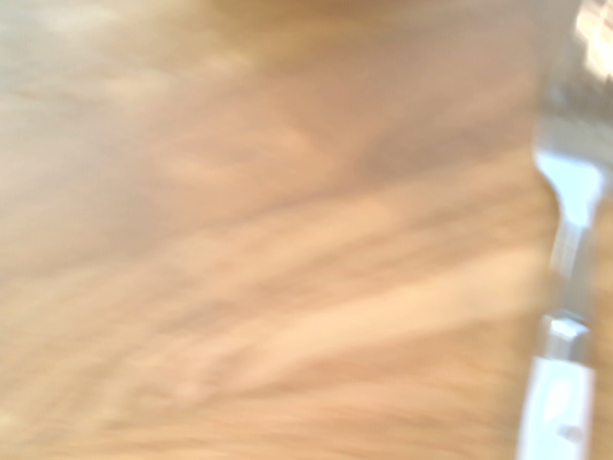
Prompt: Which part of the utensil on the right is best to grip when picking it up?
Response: Its white handle

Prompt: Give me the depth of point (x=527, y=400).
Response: Looks like 18 centimetres.

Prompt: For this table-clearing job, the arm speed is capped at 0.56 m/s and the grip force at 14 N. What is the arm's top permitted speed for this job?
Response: The arm's top permitted speed is 0.56 m/s.

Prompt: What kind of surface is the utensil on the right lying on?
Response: A brown, wood-grained surface

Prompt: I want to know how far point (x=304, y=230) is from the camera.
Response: The camera is 18 centimetres from point (x=304, y=230).

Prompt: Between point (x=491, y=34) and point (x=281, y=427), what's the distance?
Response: About 14 centimetres apart.

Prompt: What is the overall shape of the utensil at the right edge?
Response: Long and thin, with a wider head

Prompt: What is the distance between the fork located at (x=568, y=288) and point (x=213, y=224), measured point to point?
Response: Straight line: 11 centimetres.

